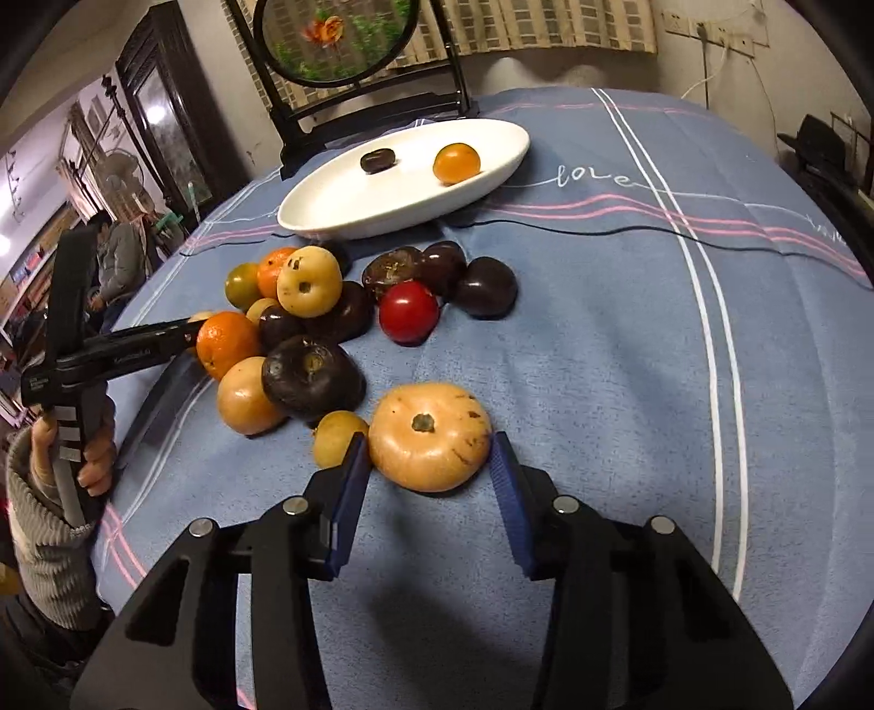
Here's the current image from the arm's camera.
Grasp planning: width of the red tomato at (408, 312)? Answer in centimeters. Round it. roughly 3 cm
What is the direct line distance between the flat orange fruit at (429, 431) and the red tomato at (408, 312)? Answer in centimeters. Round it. ~7 cm
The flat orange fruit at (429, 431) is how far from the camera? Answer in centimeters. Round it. I'd estimate 11 cm.
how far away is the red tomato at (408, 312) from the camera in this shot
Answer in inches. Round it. The red tomato at (408, 312) sits about 6 in away.
